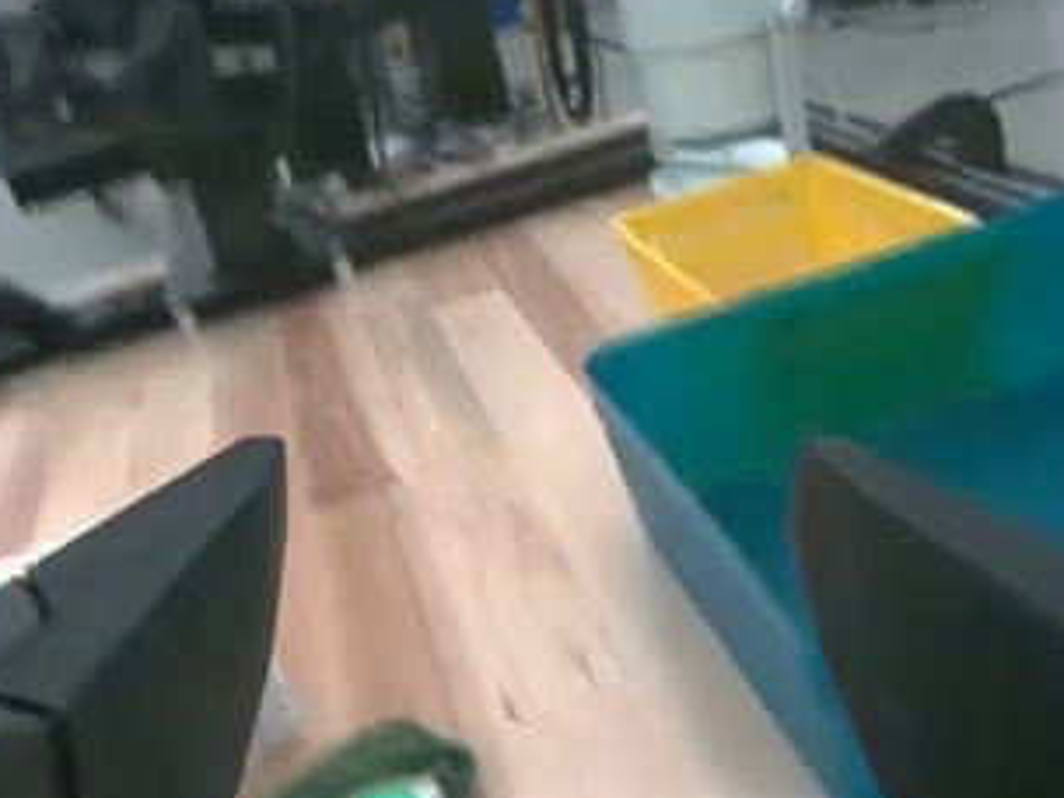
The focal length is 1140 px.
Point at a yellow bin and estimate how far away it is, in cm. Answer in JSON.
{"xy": [806, 218], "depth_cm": 56.6}
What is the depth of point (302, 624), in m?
0.42
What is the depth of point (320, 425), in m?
0.56
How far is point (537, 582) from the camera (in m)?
0.40
